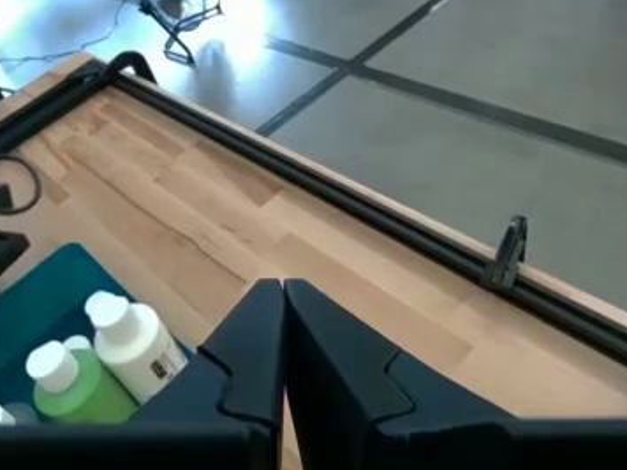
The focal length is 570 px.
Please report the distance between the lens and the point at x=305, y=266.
57.9cm
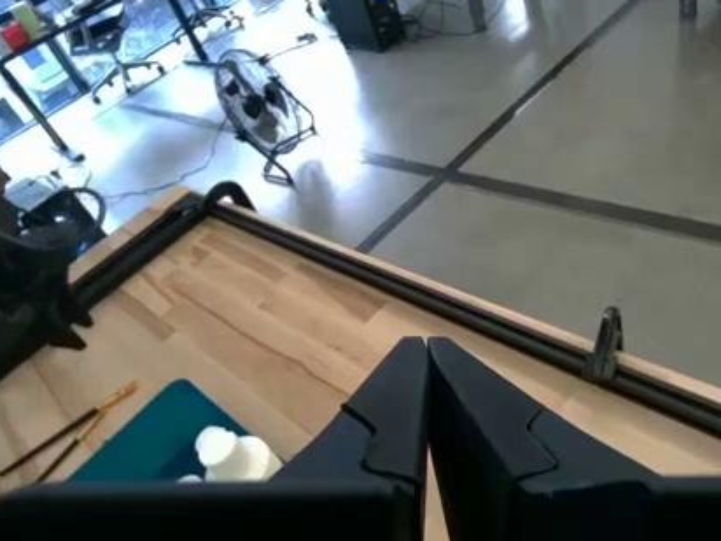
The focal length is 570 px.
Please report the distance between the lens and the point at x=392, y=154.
265.2cm
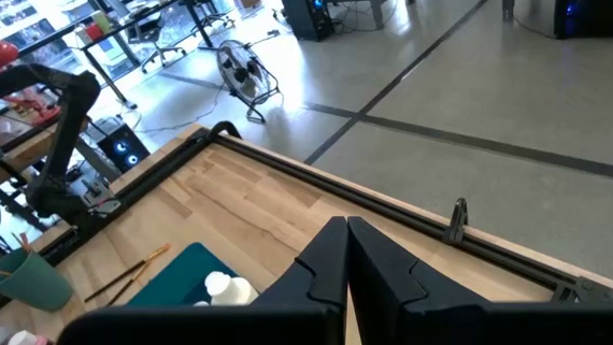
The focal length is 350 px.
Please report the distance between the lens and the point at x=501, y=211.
146.9cm
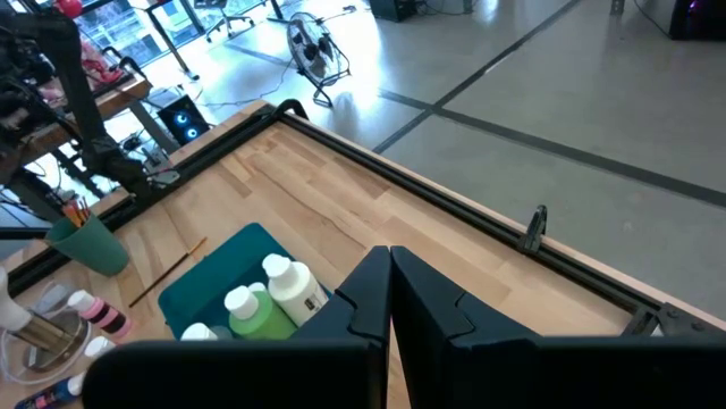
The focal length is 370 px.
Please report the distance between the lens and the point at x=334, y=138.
81.3cm
